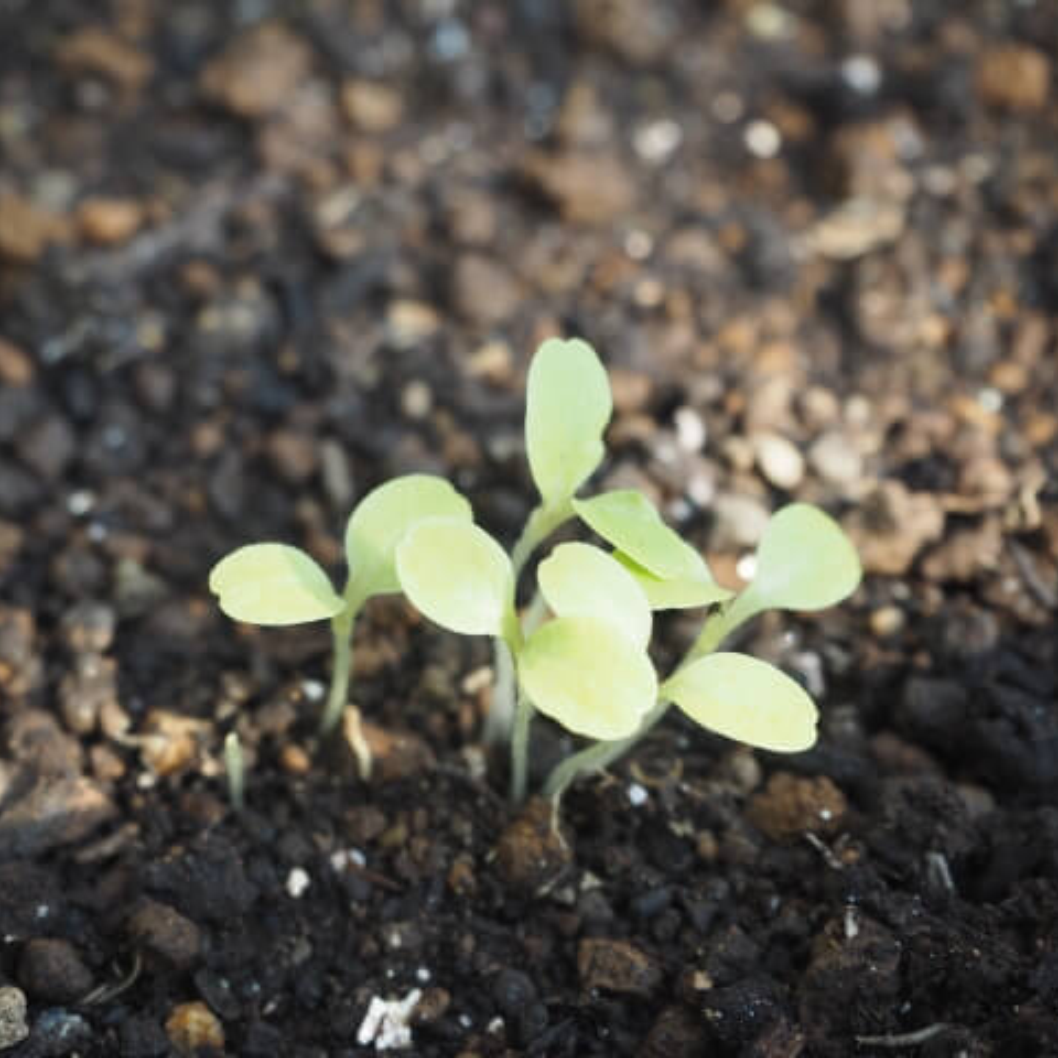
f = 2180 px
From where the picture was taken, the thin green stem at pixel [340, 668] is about 13 centimetres away.
